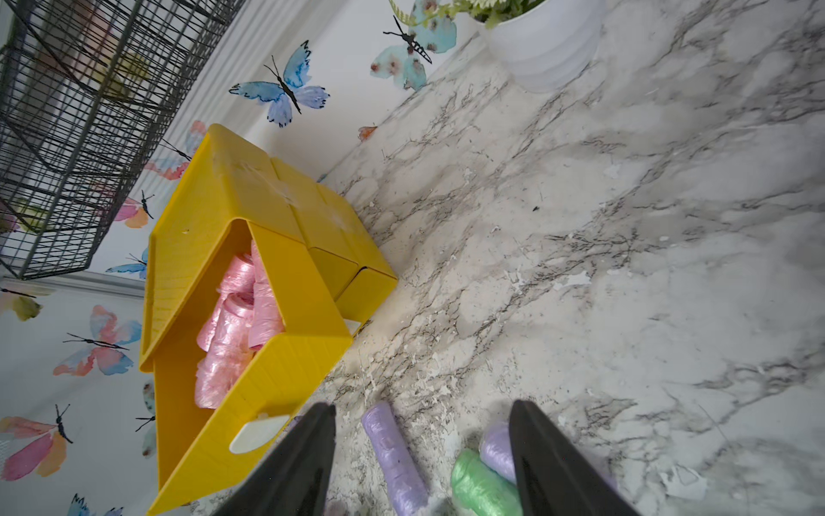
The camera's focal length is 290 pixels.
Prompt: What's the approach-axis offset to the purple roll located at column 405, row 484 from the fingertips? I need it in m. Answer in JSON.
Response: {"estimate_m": 0.106}

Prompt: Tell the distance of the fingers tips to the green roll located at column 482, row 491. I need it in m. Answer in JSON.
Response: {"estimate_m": 0.221}

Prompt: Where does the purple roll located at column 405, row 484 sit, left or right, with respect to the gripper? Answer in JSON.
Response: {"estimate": "left"}

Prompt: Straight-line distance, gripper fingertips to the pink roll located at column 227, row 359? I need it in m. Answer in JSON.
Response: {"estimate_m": 0.253}

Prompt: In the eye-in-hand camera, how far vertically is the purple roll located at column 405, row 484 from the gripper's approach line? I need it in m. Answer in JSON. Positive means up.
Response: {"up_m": -0.242}

